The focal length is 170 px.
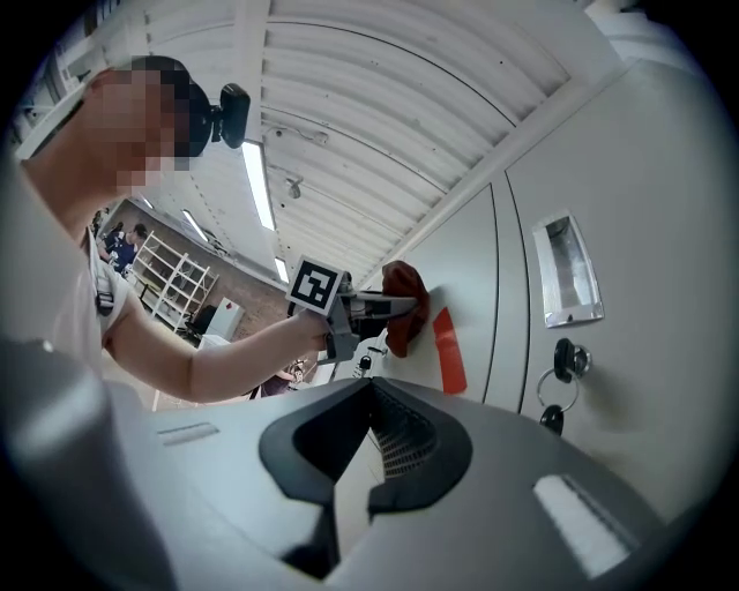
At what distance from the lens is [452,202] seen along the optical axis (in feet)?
3.739

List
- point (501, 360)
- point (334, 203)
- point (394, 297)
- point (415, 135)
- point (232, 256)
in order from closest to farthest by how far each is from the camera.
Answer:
point (501, 360) → point (394, 297) → point (415, 135) → point (334, 203) → point (232, 256)

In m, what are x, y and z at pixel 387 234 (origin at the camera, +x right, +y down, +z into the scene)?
(0.193, -0.692, 2.008)

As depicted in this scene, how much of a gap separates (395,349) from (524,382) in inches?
7.51

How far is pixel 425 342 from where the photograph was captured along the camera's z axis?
230 mm

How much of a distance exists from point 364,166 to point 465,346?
1.623m

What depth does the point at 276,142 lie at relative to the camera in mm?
1245

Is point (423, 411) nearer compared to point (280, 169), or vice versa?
point (423, 411)

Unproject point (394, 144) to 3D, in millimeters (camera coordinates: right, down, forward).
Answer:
(171, -1093, 1055)

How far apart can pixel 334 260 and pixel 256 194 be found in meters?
1.709

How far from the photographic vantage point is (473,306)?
17.9 cm

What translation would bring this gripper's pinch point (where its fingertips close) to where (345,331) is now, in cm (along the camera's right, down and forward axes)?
(-2.8, 0.1, 13.4)

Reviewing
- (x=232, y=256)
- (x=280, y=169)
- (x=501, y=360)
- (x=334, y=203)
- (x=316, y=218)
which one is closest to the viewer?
(x=501, y=360)

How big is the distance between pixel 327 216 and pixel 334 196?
0.368 metres

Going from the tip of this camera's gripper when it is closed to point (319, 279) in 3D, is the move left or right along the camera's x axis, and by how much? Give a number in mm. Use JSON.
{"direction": "left", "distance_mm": 62}

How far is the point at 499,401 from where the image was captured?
10.5 centimetres

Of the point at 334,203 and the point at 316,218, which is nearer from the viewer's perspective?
the point at 334,203

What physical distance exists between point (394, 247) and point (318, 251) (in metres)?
1.478

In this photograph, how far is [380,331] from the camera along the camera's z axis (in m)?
0.315

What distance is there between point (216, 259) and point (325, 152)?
217.92 inches

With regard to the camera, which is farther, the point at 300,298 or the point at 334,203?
the point at 334,203

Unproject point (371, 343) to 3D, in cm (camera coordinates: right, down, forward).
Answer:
(0.0, 12.5, 42.3)

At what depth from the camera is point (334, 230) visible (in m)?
2.276

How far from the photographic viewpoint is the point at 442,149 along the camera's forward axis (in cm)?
96.1

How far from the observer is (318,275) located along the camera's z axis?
22.6 centimetres

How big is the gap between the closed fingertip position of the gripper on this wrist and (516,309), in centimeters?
14.2

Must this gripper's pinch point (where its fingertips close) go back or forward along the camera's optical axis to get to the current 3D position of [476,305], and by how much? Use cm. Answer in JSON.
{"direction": "forward", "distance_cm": 7.0}
